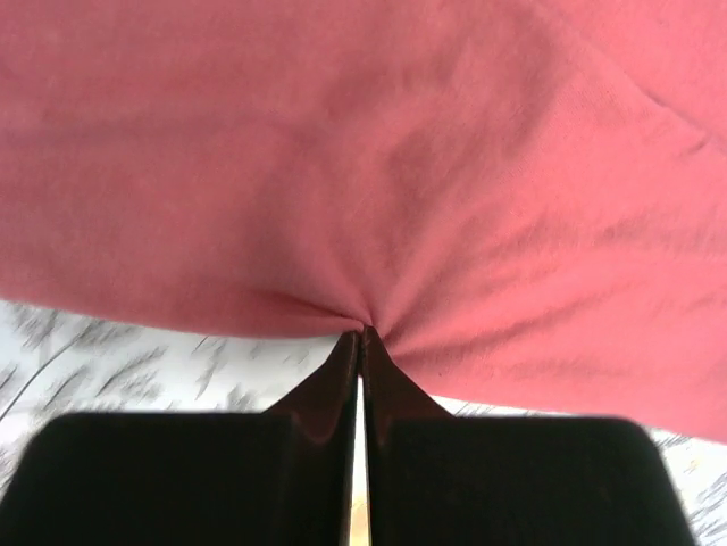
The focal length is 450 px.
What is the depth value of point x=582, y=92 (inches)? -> 5.0 in
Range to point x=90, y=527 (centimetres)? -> 2.9 cm
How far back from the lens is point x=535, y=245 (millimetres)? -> 147 mm
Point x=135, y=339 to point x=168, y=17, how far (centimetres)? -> 8.9 cm
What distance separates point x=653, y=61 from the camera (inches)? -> 5.1 in
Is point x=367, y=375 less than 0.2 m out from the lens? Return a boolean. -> True
